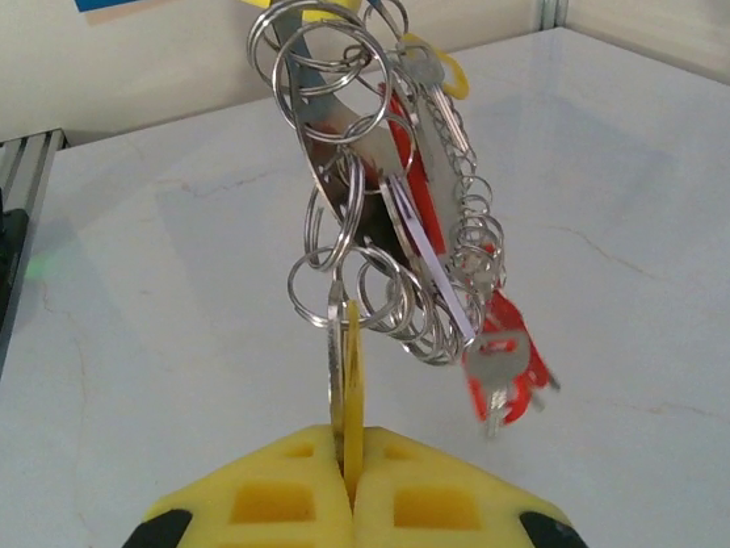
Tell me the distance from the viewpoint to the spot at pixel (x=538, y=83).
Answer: Somewhere near 0.602 m.
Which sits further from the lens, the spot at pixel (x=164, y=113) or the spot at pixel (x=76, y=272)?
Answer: I'd go with the spot at pixel (x=164, y=113).
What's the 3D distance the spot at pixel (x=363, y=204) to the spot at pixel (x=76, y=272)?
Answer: 0.376 m or so.
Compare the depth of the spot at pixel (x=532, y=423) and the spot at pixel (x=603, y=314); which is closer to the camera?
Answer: It looks like the spot at pixel (x=532, y=423) is nearer.
